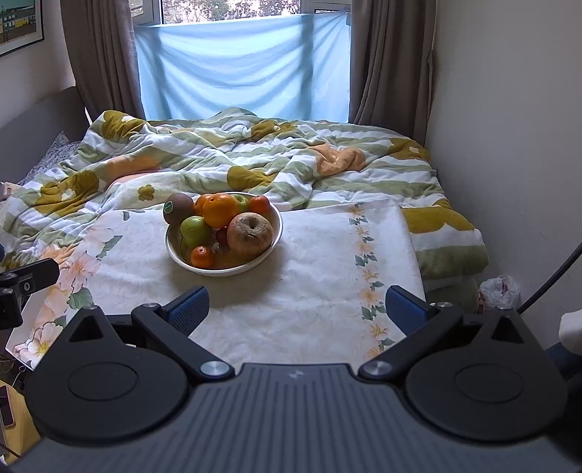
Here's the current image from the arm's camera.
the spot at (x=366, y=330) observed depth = 13.4 in
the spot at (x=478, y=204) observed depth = 33.2 in
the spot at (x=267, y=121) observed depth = 49.8 in
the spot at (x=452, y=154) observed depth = 40.1 in
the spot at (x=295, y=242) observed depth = 18.2 in
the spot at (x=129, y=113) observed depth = 53.0 in
